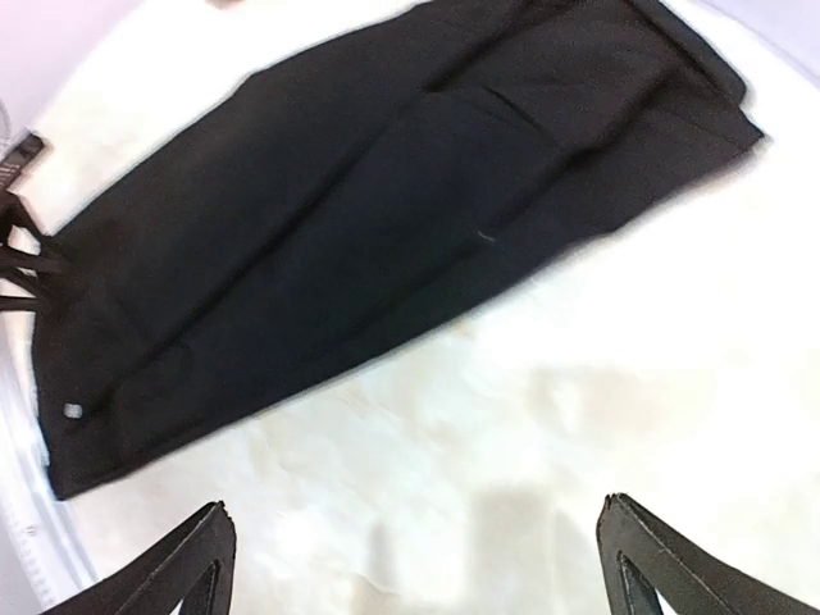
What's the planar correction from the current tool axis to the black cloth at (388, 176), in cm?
left by 1.5, then up by 4.9
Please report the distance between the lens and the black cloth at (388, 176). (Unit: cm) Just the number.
27.2
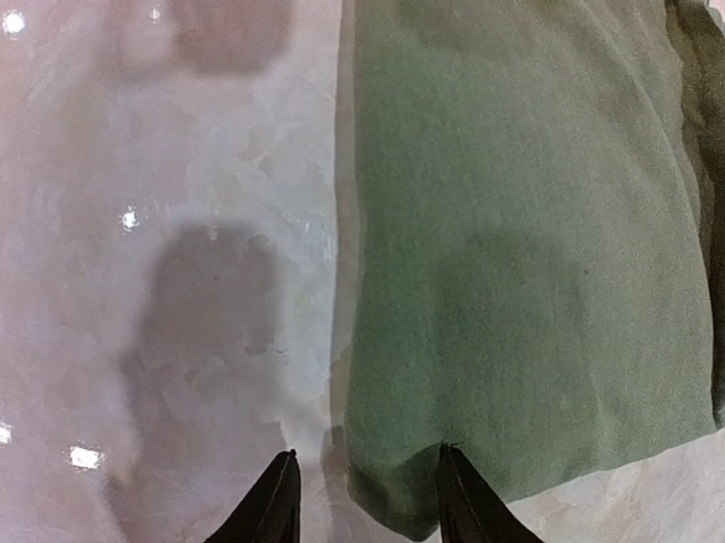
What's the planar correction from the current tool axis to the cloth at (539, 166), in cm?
right by 5.9, then up by 6.9
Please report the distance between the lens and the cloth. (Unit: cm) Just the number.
11.9
